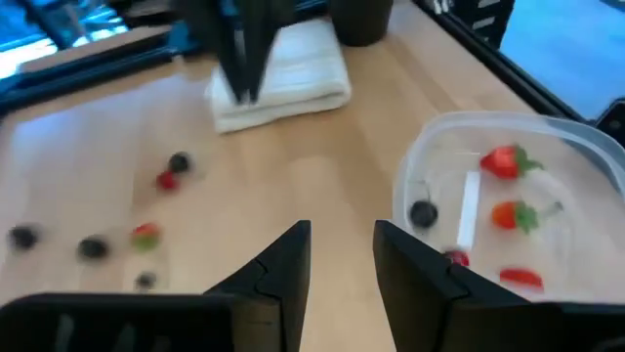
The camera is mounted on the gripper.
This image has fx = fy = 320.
How should the jaws travel relative to themselves to get to the small dark blue berry located at (22, 234)? Measure in metres. Tell me briefly. Answer: Approximately 0.328 m left, 0.116 m down and 0.201 m forward.
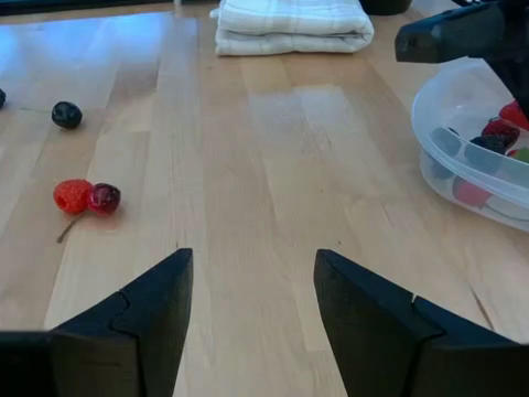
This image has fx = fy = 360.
How should the jaws travel relative to themselves to get to the dark berry located at (67, 115)? Measure in metres. Tell me briefly. Answer: Approximately 0.149 m left, 0.021 m up and 0.225 m forward.
